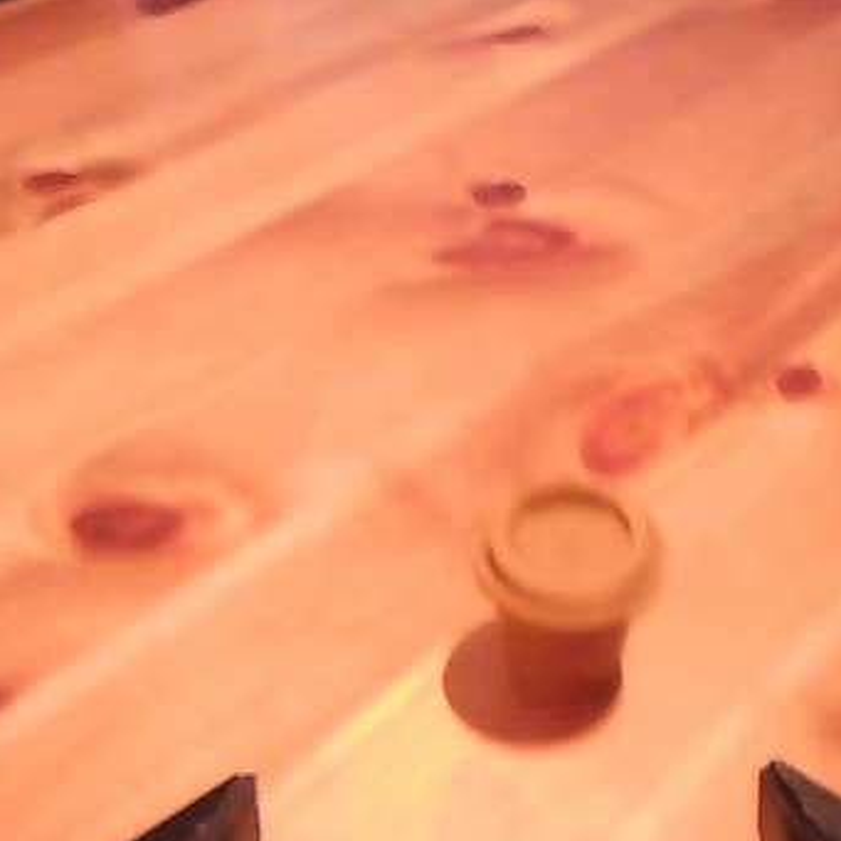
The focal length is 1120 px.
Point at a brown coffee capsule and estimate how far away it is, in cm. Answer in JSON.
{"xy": [568, 553], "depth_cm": 17.4}
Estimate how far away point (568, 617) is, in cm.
16.7
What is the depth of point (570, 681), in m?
0.186
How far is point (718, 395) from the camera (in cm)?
24.5
